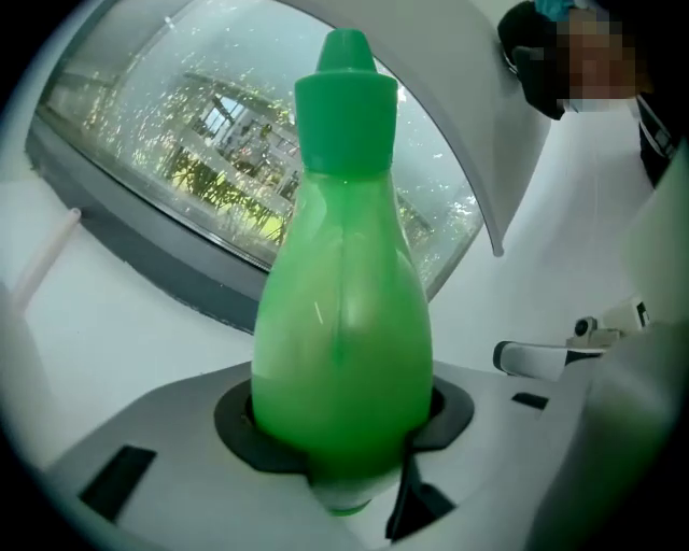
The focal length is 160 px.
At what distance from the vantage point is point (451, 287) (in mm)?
340

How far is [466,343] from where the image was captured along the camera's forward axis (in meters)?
0.26

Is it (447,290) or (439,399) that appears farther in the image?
(447,290)

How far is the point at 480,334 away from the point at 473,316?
0.04 m

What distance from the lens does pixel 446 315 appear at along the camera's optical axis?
0.32 m

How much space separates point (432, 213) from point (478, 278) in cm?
18.5

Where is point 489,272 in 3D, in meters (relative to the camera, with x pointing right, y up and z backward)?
(0.316, 0.004, -0.284)

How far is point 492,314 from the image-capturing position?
0.25 meters

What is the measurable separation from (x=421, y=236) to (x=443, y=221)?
0.07 m

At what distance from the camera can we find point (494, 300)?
0.26m

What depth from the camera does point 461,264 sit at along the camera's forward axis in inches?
13.57

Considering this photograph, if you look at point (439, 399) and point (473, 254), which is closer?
point (439, 399)

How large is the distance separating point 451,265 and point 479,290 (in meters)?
0.09

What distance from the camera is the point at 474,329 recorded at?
0.26 m

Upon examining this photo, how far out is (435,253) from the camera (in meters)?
0.37

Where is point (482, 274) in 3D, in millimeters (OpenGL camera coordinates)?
(305, -1, -293)
